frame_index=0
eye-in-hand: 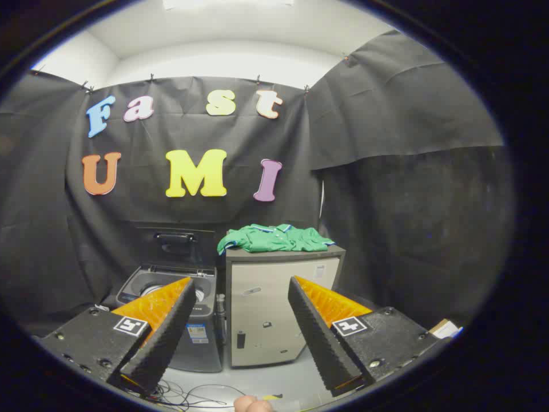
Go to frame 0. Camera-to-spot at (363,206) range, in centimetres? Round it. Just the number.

88

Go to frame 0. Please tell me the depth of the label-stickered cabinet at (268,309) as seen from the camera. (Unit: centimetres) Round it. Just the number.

52

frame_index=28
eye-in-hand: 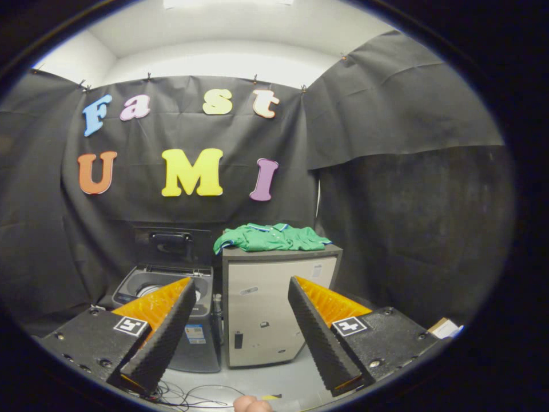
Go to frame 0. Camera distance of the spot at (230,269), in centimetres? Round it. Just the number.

48

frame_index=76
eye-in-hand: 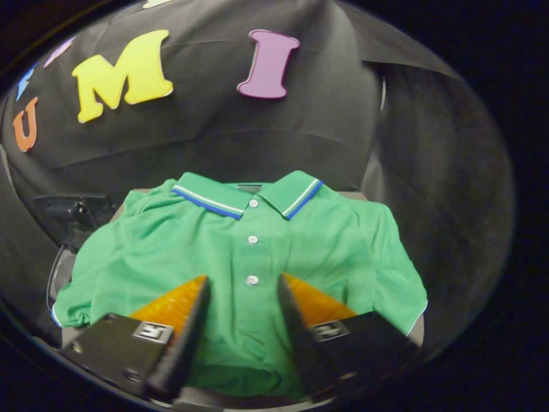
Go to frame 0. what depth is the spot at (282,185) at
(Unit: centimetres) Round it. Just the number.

116

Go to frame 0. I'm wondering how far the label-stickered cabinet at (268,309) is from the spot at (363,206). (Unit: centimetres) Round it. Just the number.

71

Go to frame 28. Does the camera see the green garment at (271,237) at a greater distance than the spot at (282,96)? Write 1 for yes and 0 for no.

0

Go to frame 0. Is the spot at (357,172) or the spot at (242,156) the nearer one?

spot at (357,172)

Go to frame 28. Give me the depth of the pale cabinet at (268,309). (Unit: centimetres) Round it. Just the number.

52

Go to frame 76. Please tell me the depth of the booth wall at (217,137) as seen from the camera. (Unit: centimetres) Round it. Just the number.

49

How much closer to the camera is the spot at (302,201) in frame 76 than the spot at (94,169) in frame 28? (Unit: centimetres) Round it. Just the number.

55

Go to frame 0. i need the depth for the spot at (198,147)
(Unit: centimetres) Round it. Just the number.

98

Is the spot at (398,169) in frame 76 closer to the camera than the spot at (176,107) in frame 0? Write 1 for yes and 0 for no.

1

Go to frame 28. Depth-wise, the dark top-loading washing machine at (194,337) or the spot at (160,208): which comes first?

dark top-loading washing machine at (194,337)

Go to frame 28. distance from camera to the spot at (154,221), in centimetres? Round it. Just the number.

92

